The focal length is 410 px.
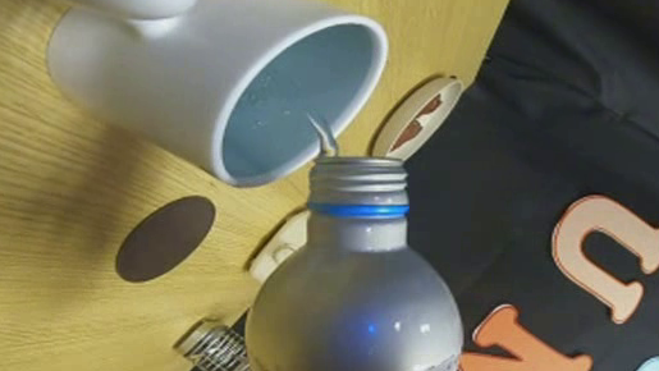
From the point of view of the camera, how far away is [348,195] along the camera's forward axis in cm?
10.6

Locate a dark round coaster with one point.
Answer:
(164, 238)

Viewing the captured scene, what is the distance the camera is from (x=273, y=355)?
0.328 feet

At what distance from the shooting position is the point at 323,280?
0.103 metres

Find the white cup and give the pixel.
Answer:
[206,56]

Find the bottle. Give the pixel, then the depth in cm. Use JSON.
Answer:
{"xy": [353, 344], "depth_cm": 9.3}

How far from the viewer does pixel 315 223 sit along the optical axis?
0.112 m

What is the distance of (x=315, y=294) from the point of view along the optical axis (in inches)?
3.98

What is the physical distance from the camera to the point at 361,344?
3.65 inches
